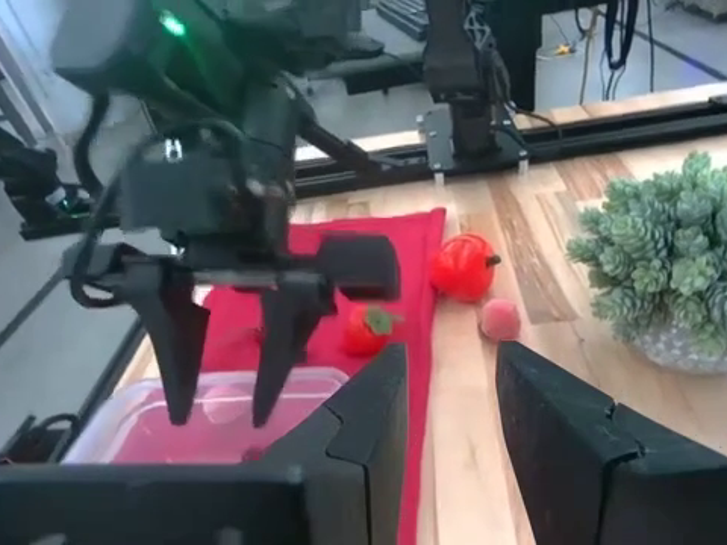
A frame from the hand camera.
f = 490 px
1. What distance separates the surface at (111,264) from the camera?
27.5 cm
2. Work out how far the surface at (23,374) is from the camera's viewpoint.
184.5 cm
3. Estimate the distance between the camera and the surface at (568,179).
57.3 cm
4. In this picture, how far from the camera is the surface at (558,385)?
7.9 cm
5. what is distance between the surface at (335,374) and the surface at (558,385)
24.2 cm
